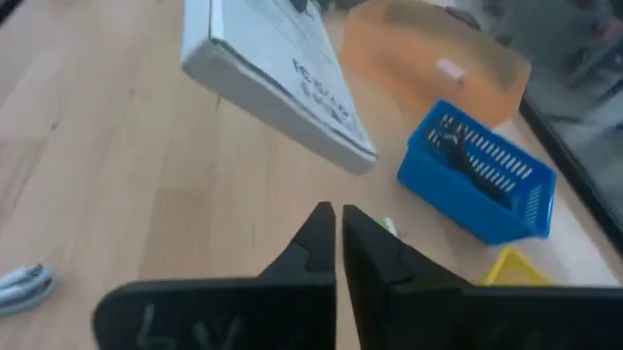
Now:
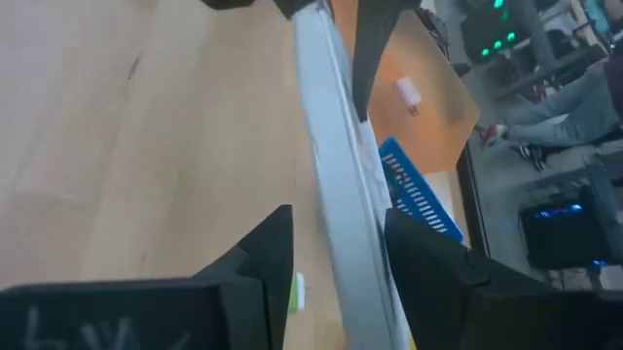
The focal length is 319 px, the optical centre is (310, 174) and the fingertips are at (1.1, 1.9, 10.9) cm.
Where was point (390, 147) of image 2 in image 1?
[443, 108]
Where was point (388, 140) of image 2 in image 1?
[439, 103]
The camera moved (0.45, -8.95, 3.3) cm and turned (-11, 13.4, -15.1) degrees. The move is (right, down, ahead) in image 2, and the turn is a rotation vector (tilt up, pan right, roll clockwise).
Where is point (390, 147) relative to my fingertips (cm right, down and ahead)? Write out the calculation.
Match in image 1: (443, 108)
Lens distortion: small
Corrected for the turn = (443, 108) rotated by (11, -13.4, 15.1) degrees = (386, 76)
Shift in y = 76 - 147 = -71 px
Pixels from centre = 76 - 174 = -98 px
Depth = (focal length * move down - pixels from centre * move ahead) / shift = (319 * (-8.95) - (-98) * 3.3) / (-71) = (-2855.05 - (-323.4)) / (-71) = -2531.65 / (-71) = 35.7 cm
Right of the camera = (x - centre x) * depth / focal length = (390 - 310) * 35.7 / 319 = 9.0 cm
Down from the camera = (y - centre y) * depth / focal length = (147 - 174) * 35.7 / 319 = -3.0 cm
Offset = (right, down, depth) - fingertips = (9.0, -3.0, 35.7) - (1.1, 1.9, 10.9) = (7.9, -4.9, 24.8) cm
If I closed now, would that point be between the fingertips? no
